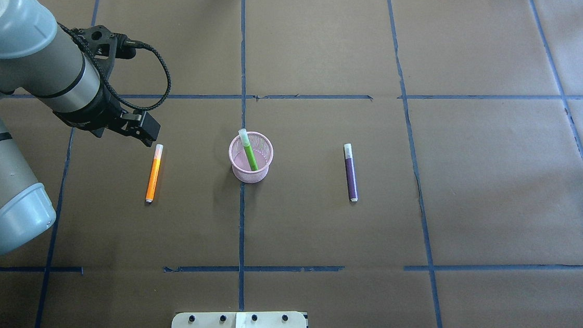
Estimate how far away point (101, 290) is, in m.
0.74
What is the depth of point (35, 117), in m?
0.87
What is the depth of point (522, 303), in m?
0.74
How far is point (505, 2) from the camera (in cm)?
99.8
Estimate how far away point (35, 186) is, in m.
0.39
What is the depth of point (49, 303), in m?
0.73
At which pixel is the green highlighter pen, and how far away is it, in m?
(243, 134), 0.754 m
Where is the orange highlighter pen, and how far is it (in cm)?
(158, 151), 84.1 cm
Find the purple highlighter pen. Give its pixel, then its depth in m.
(351, 176), 0.817 m
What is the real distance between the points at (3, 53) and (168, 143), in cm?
53.1
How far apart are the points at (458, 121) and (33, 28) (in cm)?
89.3
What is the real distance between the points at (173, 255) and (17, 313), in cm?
31.6
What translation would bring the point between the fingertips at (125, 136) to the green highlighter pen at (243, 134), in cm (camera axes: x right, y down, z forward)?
20.0, -0.6, 12.8
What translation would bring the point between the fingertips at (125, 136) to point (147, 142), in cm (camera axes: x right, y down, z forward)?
4.6, 1.1, -2.5
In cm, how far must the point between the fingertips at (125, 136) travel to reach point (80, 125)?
13.8
